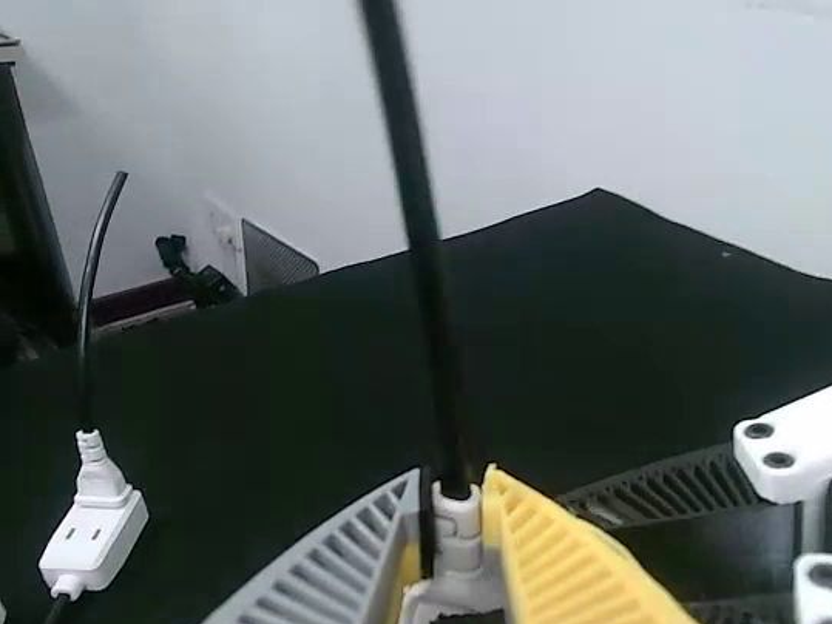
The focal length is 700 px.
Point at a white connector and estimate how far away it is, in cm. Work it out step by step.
Location: (93, 541)
Opposite edges: (76, 597), (115, 466)
Span in the image = √((115 − 76)² + (597 − 466)²) = 137 px
Real span ≈ 6.0 cm
Depth = focal length × real span ÷ span in the image = 700 × 6.0 ÷ 137 = 30.7 cm
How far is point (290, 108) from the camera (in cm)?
111.1
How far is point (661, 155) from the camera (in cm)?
70.1
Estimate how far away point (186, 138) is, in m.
1.38
